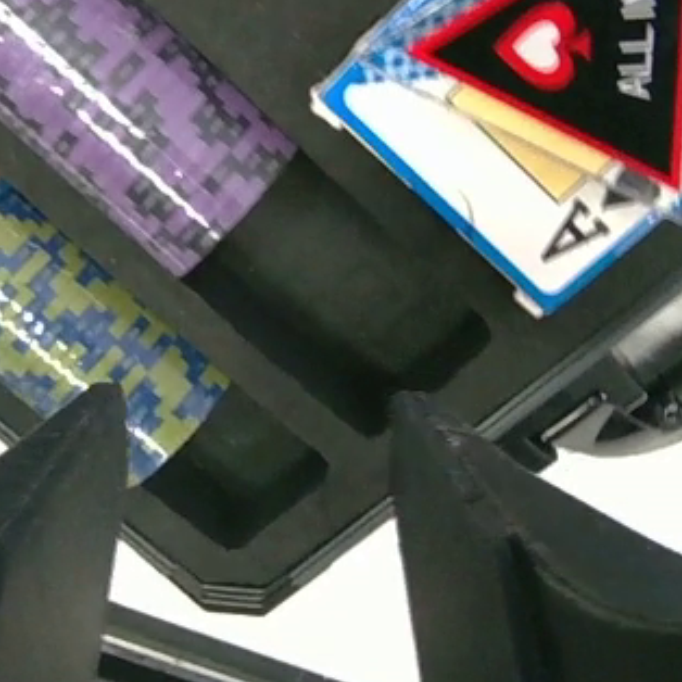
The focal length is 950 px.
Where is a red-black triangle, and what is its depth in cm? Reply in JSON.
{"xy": [572, 44], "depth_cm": 16.6}
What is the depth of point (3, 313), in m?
0.205
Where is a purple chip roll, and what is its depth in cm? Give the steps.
Location: (94, 81)
Edges: (51, 162), (171, 28)
Size in pixels = √((171 − 51)² + (162 − 28)²) = 180 px
Actual size ≈ 3.6 cm
Depth = focal length × actual size ÷ size in pixels = 950 × 3.6 ÷ 180 = 19.0 cm
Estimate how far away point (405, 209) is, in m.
0.196
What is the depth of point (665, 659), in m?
0.046
